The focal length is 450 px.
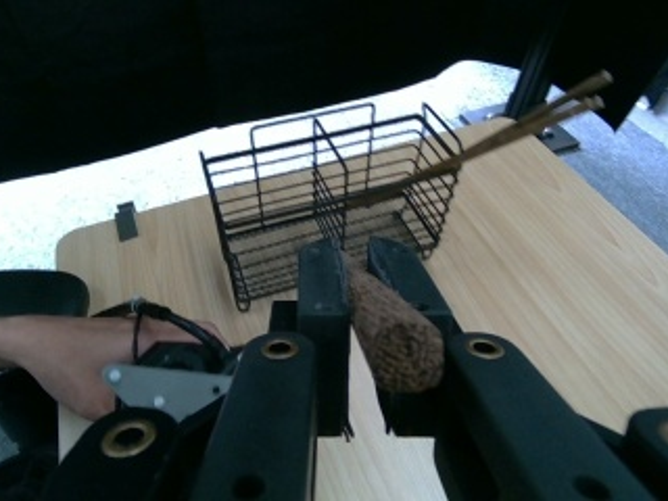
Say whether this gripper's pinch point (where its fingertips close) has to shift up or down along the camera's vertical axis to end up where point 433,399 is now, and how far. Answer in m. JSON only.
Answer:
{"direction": "down", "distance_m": 0.017}

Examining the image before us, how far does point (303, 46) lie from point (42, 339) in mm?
1138

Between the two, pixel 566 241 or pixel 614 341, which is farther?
pixel 566 241

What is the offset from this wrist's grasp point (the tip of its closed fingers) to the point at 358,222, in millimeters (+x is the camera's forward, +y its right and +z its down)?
(383, 22, -39)

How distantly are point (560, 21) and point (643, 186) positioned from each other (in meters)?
0.575

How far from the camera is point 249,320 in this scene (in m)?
0.422

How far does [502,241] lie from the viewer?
48.9 centimetres

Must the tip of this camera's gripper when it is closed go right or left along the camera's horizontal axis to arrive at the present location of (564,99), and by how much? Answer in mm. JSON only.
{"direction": "right", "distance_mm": 136}

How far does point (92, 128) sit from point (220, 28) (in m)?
0.422

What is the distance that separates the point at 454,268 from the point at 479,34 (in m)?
1.260

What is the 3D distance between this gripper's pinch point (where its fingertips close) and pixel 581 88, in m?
0.243

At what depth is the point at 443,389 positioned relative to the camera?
0.076 m

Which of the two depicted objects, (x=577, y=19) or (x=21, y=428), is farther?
(x=577, y=19)

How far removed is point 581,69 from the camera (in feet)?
4.469

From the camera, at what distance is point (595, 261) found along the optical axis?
474 millimetres

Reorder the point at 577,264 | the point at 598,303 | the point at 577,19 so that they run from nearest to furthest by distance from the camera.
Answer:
the point at 598,303
the point at 577,264
the point at 577,19

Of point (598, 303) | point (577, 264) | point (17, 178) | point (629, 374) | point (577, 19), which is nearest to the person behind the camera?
point (629, 374)

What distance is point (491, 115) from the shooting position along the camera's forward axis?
1705 millimetres

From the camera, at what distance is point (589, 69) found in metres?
1.341

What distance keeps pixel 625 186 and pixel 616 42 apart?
0.449m

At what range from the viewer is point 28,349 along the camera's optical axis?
29.4cm

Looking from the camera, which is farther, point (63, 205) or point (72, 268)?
point (63, 205)

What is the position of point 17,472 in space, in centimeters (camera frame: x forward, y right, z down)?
(46.5, -33.9, 23.9)

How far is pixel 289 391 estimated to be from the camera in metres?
0.064

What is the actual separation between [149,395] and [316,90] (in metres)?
1.265

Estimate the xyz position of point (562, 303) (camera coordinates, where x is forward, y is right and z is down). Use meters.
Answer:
(0.440, 0.216, 0.051)

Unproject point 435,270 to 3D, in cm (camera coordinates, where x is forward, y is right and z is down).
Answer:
(46.4, 10.2, 2.0)
